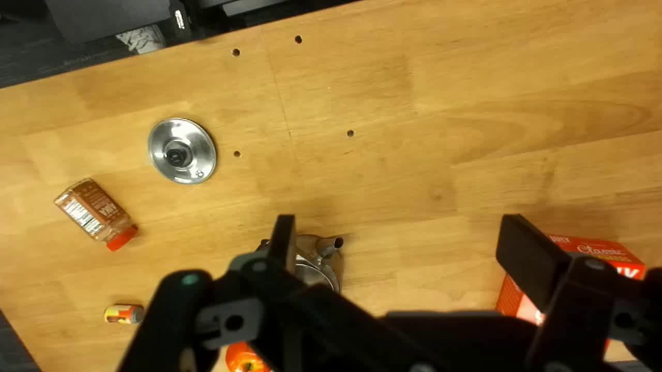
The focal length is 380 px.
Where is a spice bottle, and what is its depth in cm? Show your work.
Location: (86, 203)
Edges: (69, 187), (125, 243)
Apparent span = √((125 - 69)² + (243 - 187)²) = 79 px
True span ≈ 10.7 cm
Distance = focal length · true span / apparent span = 380 · 10.7 / 79 = 51.5 cm
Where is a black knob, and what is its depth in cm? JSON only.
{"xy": [176, 155], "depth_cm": 50.3}
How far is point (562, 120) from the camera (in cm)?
47.0
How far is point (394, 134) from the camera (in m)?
0.49
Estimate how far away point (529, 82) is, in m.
0.46
